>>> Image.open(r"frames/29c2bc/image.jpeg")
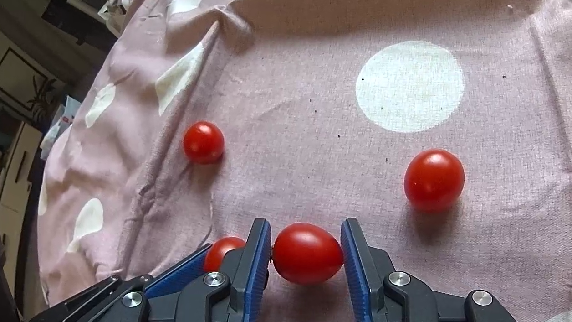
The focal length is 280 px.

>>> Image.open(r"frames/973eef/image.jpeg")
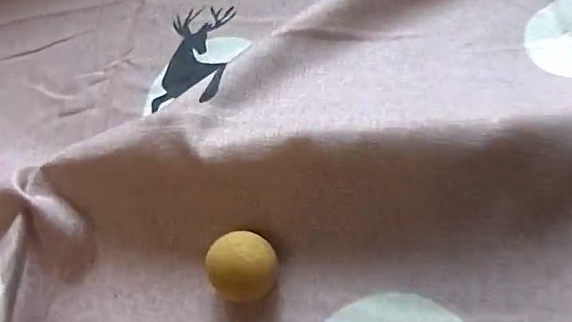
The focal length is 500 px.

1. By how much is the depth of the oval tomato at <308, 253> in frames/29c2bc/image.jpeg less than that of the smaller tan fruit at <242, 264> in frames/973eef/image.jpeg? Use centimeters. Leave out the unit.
6.3
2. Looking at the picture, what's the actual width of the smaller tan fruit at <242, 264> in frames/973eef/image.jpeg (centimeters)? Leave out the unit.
2.6
